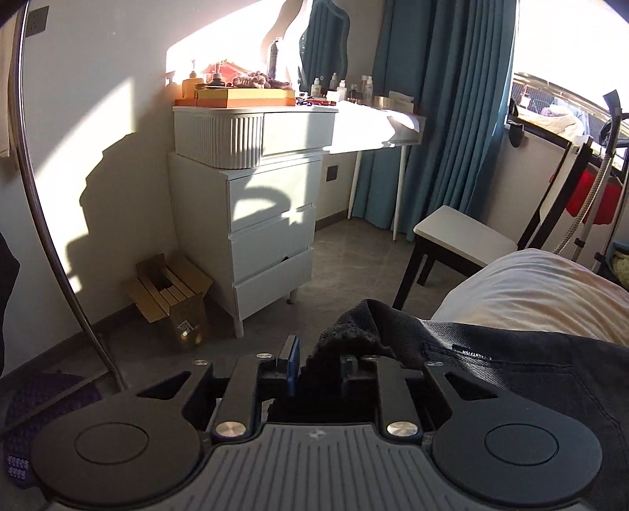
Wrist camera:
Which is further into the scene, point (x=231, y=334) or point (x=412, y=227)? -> point (x=412, y=227)
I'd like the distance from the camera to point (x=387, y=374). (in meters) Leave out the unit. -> 0.087
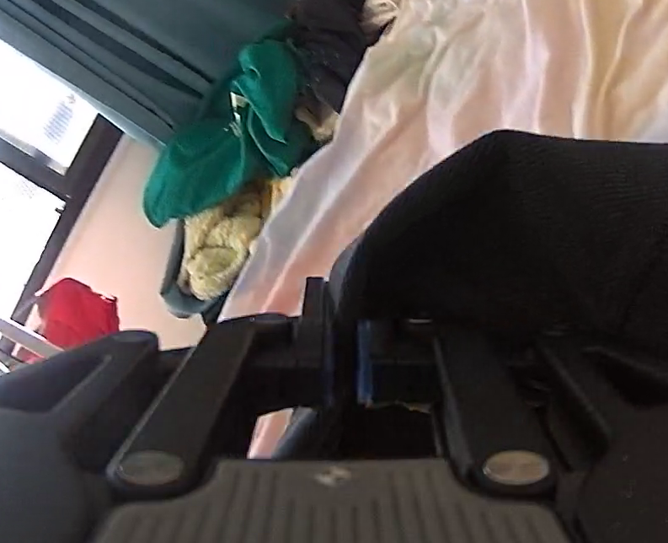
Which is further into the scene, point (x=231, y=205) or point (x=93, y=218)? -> point (x=93, y=218)
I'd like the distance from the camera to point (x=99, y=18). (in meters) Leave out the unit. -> 1.523
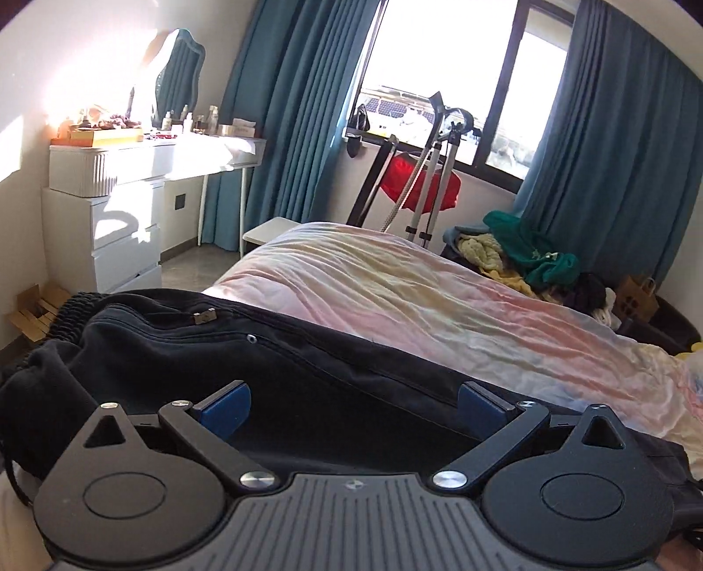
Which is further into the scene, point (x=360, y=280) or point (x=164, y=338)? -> point (x=360, y=280)
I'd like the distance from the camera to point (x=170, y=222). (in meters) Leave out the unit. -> 1.673
